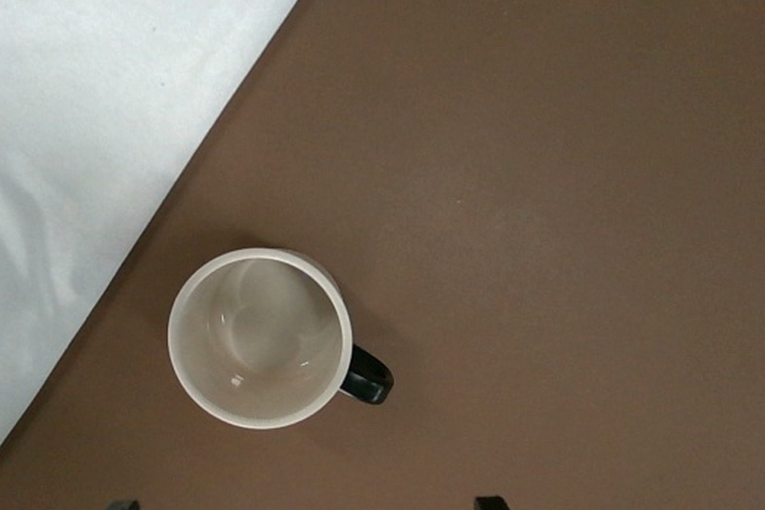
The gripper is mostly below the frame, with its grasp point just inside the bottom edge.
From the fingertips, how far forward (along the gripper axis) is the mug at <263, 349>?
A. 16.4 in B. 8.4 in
B.
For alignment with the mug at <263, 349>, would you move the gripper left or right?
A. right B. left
B.
